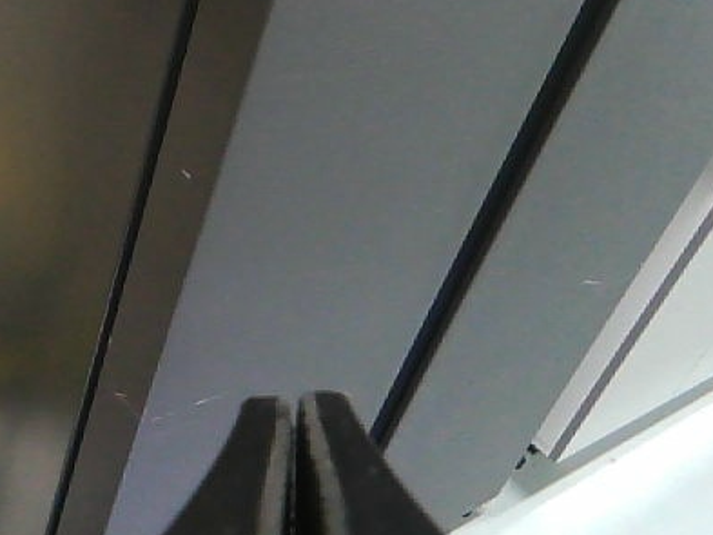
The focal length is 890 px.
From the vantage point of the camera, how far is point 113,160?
2.318 feet

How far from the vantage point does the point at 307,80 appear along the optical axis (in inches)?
24.81

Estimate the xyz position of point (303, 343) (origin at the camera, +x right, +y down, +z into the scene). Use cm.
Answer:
(-5.0, 7.3, 85.5)

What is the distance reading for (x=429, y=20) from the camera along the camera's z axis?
684 mm

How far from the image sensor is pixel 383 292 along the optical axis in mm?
905

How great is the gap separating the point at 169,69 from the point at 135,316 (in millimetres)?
208

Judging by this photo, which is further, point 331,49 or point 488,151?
point 488,151

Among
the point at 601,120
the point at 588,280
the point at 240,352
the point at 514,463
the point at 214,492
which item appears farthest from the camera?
the point at 514,463

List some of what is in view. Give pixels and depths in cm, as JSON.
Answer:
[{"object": "tall flat grey door", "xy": [352, 176], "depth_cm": 74.1}]

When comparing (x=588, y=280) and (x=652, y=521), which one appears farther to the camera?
(x=652, y=521)

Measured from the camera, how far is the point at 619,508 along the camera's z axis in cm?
192.9

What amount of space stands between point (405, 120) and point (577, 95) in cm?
24.0

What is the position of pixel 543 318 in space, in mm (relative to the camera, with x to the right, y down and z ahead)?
(251, 69, 1241)

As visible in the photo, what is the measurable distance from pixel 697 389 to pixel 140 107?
6.465ft

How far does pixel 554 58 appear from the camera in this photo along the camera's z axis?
32.79 inches

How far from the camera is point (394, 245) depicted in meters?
0.860

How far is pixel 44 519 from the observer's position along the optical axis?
0.901 meters

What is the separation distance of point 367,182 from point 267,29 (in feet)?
0.693
